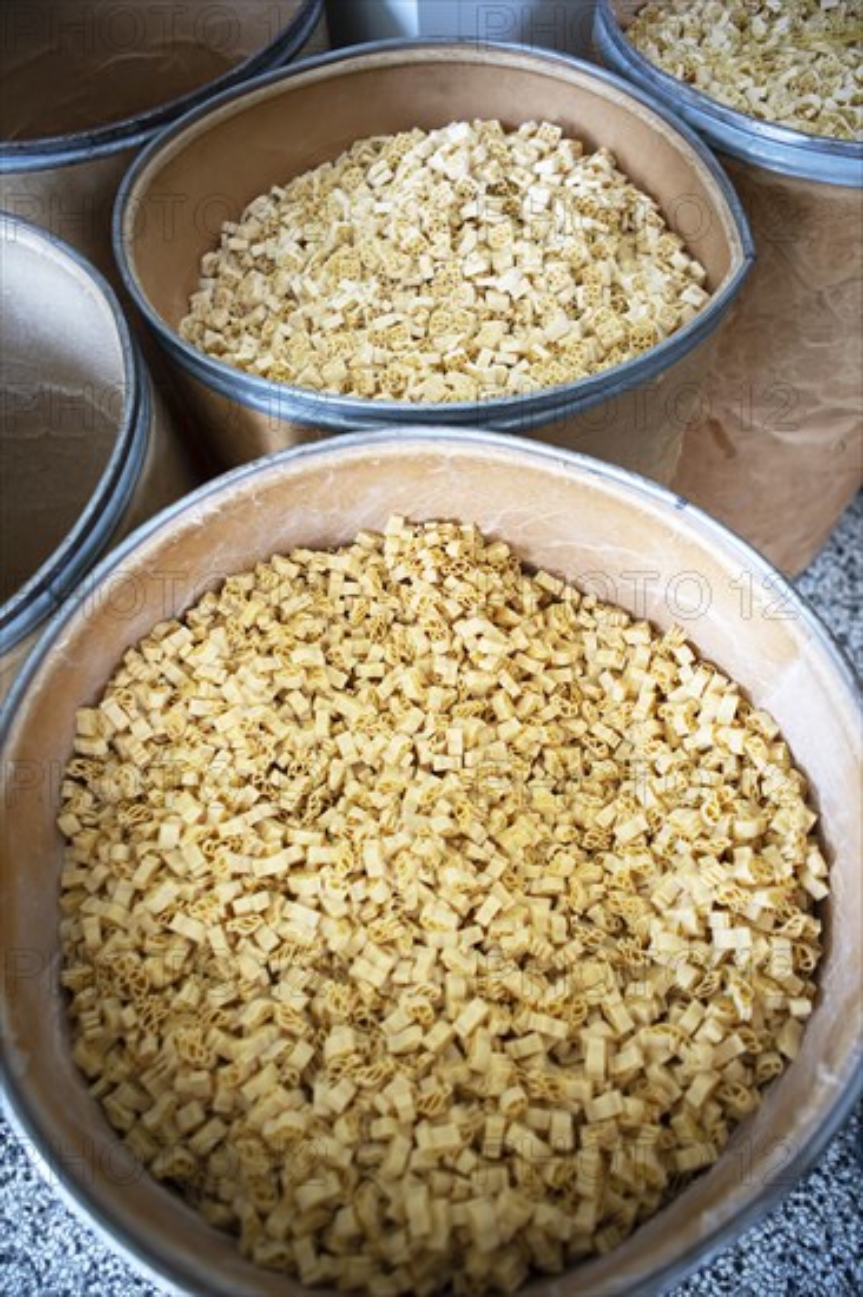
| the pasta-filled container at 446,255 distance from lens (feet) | 5 |
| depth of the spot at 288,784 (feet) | 4 |
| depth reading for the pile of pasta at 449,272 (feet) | 5 |
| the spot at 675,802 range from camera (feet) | 4 |
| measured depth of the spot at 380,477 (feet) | 5 |
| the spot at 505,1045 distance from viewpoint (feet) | 4 |
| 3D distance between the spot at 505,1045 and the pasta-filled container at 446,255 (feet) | 2 |
